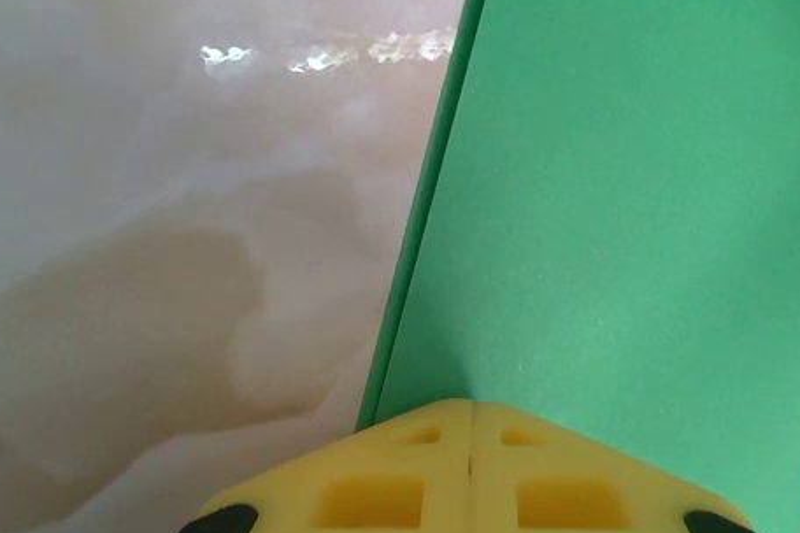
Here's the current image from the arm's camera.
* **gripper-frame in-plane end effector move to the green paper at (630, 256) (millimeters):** right: 23, up: 17
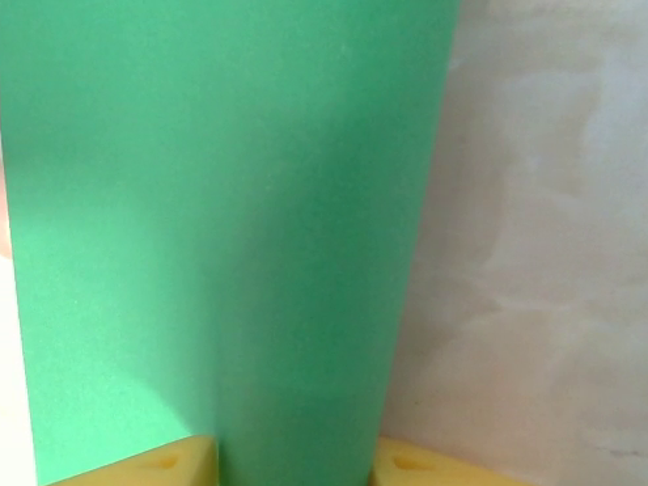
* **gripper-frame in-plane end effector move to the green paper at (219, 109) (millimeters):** left: 10, up: 60
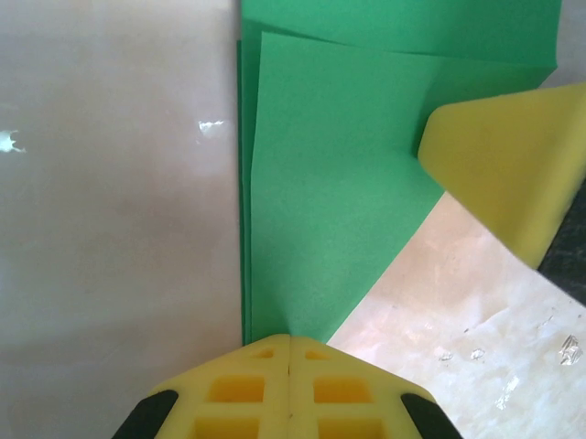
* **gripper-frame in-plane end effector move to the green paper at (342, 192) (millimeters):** right: 13, up: 40
